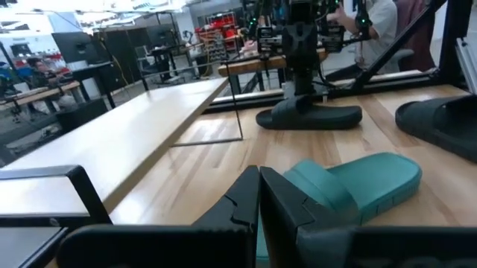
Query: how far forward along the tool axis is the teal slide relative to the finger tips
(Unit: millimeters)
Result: 170 mm
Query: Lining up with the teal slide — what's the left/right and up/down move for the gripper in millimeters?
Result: Right 149 mm, then down 108 mm
